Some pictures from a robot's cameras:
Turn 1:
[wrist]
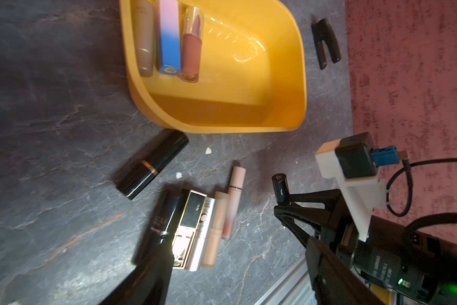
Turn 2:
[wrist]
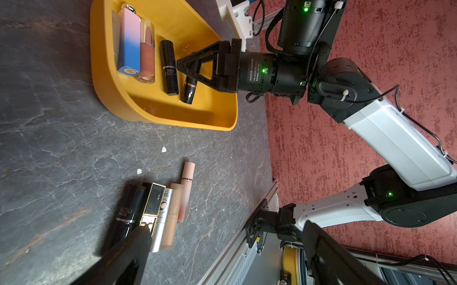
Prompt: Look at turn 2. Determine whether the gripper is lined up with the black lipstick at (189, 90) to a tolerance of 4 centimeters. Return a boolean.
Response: false

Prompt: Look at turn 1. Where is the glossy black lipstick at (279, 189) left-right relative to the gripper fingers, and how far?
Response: right: 5.5 centimeters

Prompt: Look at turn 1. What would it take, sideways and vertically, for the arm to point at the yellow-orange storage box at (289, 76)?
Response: right: 8.2 centimeters / up: 5.9 centimeters

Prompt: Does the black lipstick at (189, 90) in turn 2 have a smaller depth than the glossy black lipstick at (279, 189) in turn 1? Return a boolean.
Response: false

